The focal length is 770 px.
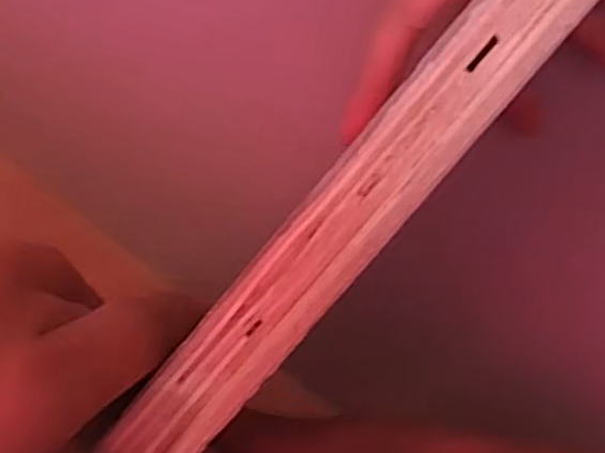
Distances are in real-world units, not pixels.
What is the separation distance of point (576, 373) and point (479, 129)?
392 mm

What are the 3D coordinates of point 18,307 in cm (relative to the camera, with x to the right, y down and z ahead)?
(-6.2, 1.8, 17.2)

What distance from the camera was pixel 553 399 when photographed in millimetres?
514

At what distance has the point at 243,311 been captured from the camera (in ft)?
0.68

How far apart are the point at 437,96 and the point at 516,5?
0.03m

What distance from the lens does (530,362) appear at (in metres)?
0.54

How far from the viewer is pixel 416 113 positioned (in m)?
0.19

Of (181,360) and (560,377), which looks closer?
(181,360)

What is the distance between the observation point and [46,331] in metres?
0.18

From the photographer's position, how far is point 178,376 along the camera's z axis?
21.1 centimetres

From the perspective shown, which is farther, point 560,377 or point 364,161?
point 560,377

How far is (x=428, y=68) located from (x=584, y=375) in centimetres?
38.0

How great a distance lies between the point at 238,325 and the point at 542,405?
0.37m

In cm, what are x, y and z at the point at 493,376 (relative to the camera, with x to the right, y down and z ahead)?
(13.9, 10.8, 55.5)

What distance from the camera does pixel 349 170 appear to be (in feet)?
0.65

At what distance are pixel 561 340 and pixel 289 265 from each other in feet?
1.27

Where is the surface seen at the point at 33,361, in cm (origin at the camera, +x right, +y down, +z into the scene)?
(-5.8, 2.9, 17.0)

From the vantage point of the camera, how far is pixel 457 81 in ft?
0.63

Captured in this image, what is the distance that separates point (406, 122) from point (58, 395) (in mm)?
105

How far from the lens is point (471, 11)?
189mm
